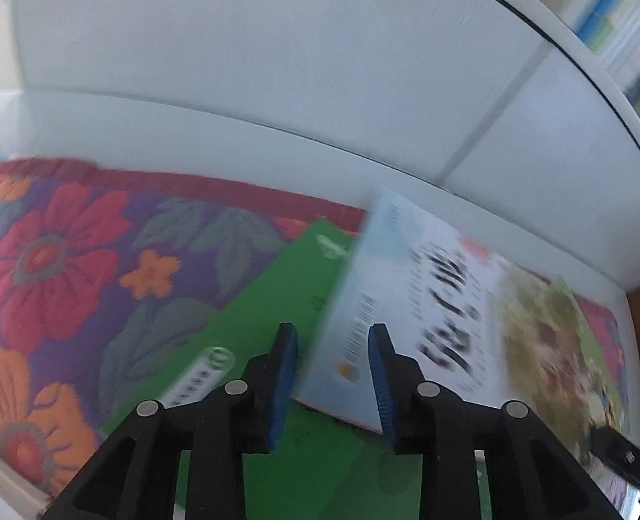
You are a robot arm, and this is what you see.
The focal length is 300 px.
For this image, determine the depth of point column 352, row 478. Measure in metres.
0.10 m.
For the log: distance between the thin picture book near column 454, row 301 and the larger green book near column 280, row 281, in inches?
4 in.
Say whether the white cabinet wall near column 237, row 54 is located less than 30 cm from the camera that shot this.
Yes.
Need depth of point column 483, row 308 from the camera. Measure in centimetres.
17 cm.
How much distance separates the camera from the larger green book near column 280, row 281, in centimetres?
14 cm.
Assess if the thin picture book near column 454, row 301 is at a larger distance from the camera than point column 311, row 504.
Yes.
